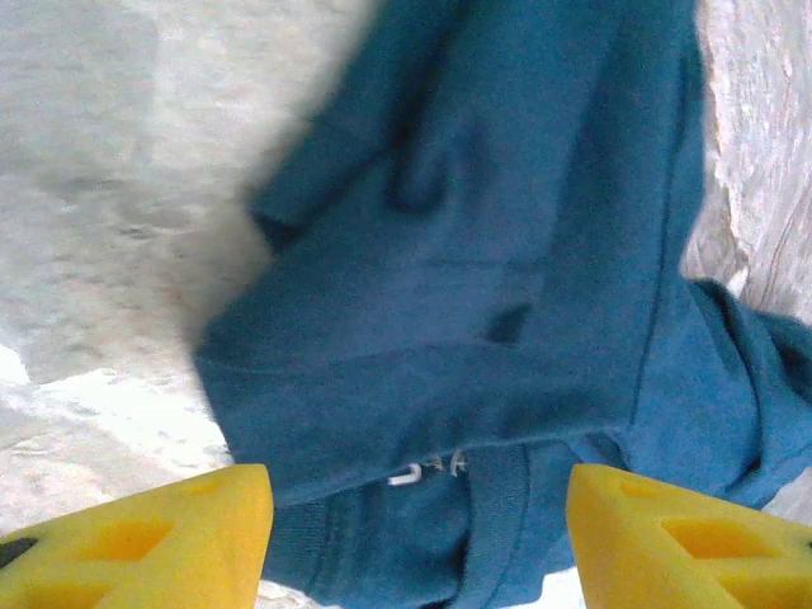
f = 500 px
how do i move the hand so it points straight at the navy cloth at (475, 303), left/right and up/down
Give it in inches.
=> 0.6 in to the right, 0.4 in up
If we only count the gripper's forward direction, how far is the navy cloth from the fingertips, in inches?
=> 2.5 in
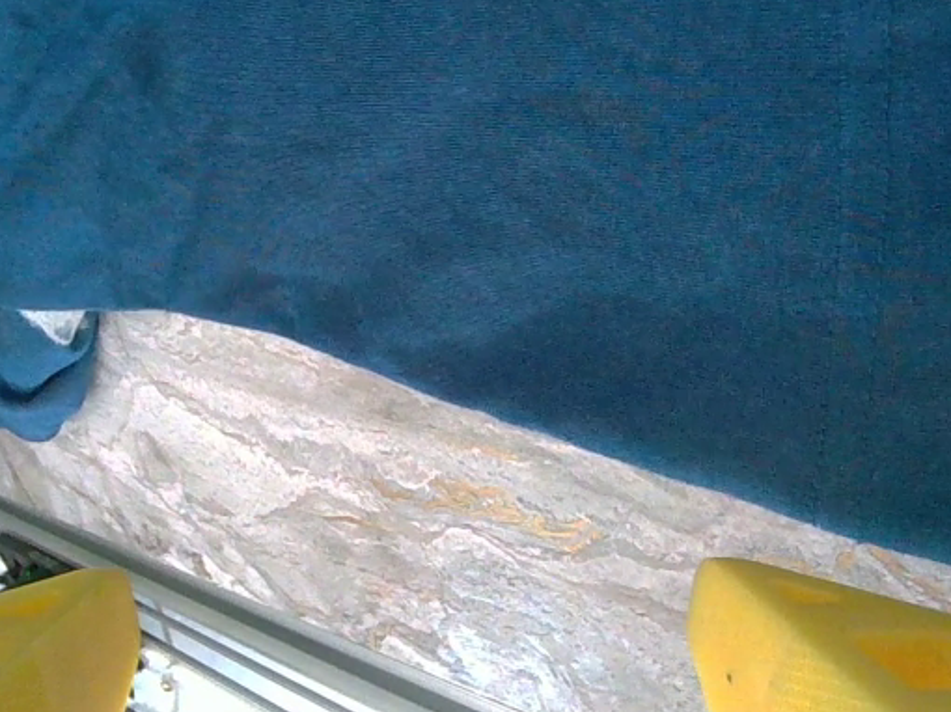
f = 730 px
how do i move the hand so it points straight at the blue cloth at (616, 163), left/right and up/down
Give it in inches.
=> 1.5 in to the right, 1.6 in up
If we only count the gripper's forward direction, how far is the blue cloth from the fingertips, in inches?
=> 2.6 in
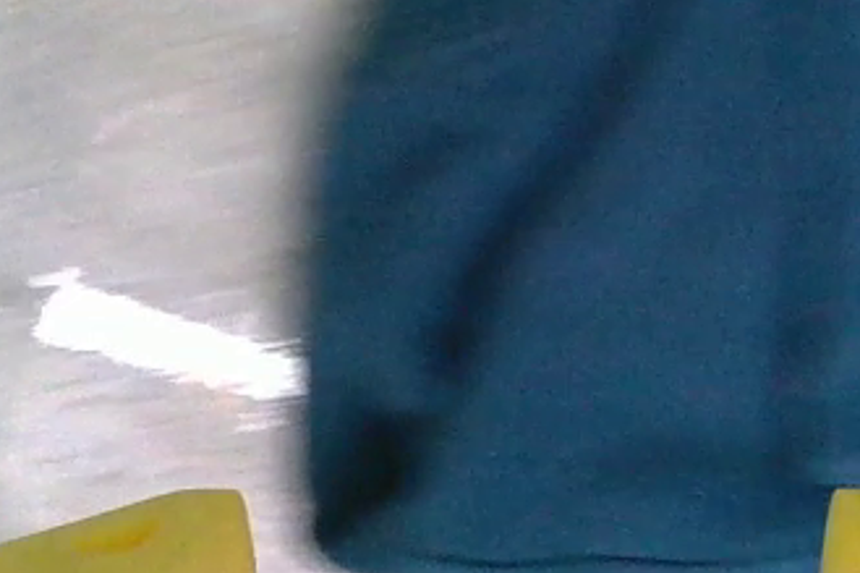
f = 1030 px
how do i move the hand so it points straight at the navy cloth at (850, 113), left/right and up/down
Give it in inches.
=> 2.2 in to the right, 0.0 in up
If we only count the gripper's forward direction, how far is the navy cloth from the fingertips, in inches?
=> 4.0 in
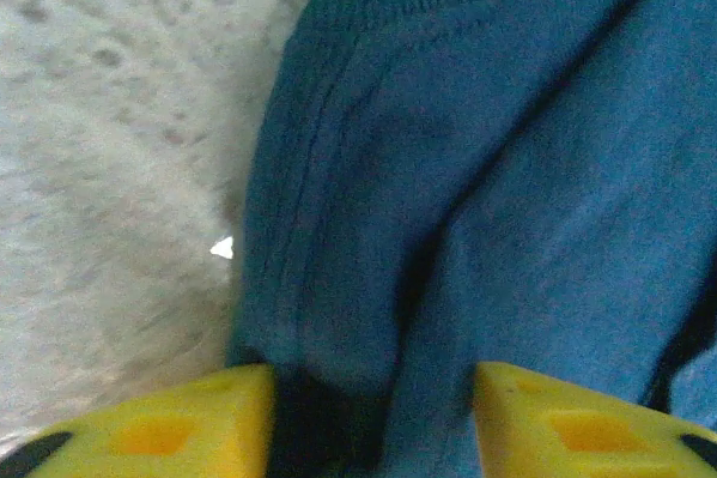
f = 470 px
how do i move the hand so it points straight at the navy cloth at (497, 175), left/right and up/down
Give it in inches.
=> 0.8 in to the right, 1.7 in up
If we only count the gripper's forward direction, how far is the navy cloth from the fingertips, in inches?
=> 0.3 in
